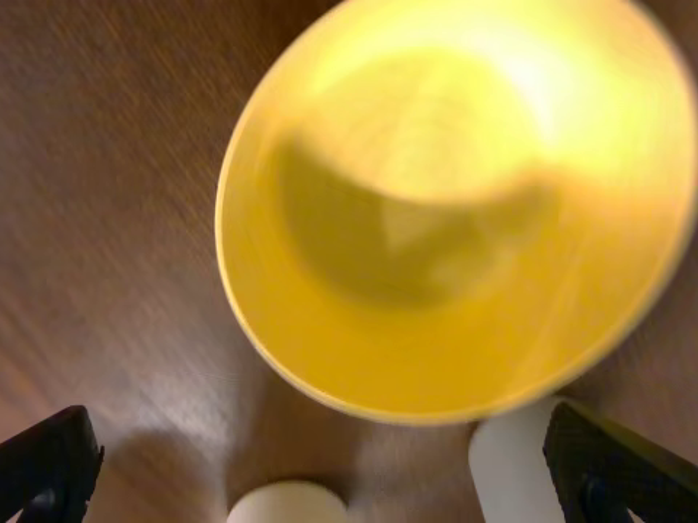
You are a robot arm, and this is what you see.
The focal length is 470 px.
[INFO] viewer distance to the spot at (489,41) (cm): 14.1
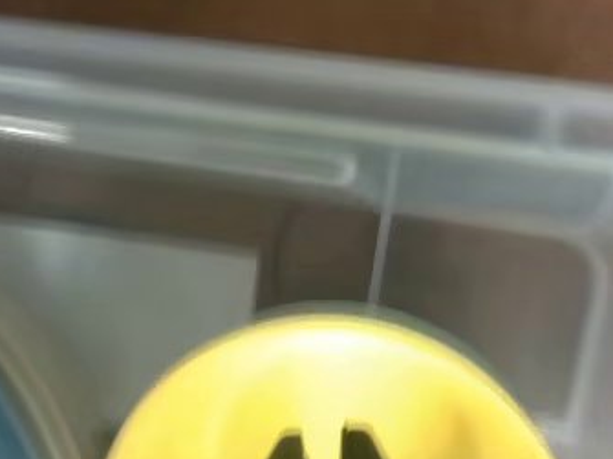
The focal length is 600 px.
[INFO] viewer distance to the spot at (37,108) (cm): 21.7
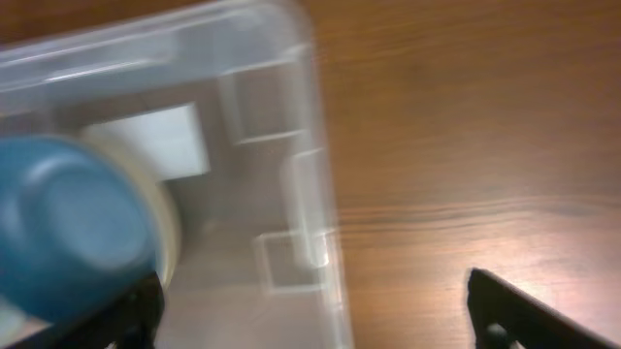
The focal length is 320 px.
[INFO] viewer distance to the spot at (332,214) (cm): 32.9
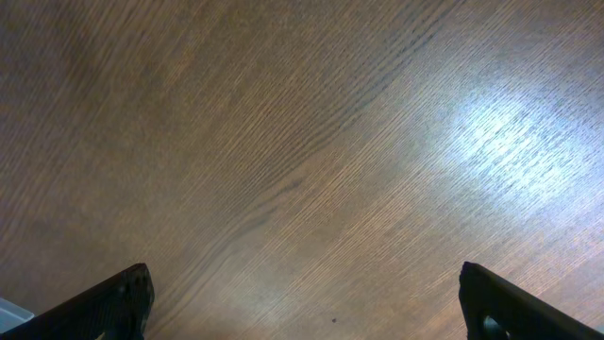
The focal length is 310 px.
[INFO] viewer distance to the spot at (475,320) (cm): 8.2
